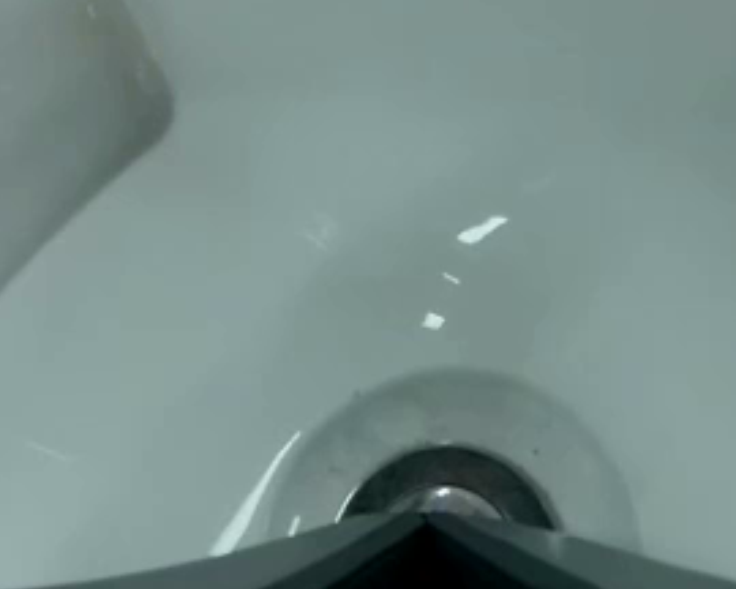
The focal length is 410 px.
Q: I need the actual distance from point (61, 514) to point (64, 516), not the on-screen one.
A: Approx. 0.004 meters
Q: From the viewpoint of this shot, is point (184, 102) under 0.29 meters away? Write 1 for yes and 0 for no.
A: 0
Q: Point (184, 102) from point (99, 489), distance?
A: Approx. 0.377 meters
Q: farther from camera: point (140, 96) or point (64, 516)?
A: Point (140, 96)
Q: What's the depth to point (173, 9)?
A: Approx. 0.408 meters
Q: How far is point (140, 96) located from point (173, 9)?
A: Approx. 0.106 meters
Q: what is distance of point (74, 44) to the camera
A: Approx. 0.391 meters
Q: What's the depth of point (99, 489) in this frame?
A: Approx. 0.263 meters
